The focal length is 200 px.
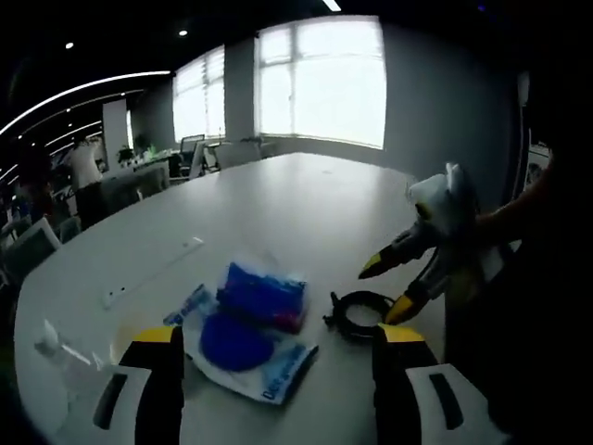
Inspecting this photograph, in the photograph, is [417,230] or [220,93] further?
[220,93]

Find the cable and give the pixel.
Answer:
(357, 311)

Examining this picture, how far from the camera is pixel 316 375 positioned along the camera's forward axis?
0.712 ft

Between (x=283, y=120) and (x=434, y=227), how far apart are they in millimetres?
2771

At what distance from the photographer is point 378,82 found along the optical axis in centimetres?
147.9

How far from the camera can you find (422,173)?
1.628 meters

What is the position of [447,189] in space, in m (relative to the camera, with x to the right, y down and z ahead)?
(0.173, -0.049, 0.155)

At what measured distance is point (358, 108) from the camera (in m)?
1.786

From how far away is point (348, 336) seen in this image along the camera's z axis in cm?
26.5

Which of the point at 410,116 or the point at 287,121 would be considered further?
the point at 287,121

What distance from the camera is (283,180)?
867 millimetres

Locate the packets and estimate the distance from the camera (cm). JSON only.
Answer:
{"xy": [250, 324], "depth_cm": 28.0}

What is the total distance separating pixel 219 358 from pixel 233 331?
0.051m

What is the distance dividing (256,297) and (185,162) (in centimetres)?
306.8

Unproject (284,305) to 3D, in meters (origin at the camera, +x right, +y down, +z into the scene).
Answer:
(-0.004, 0.106, 0.286)

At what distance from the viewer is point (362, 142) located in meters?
1.975

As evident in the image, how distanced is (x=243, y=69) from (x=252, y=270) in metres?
3.230

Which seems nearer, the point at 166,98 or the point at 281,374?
the point at 281,374

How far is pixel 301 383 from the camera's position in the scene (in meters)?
0.208
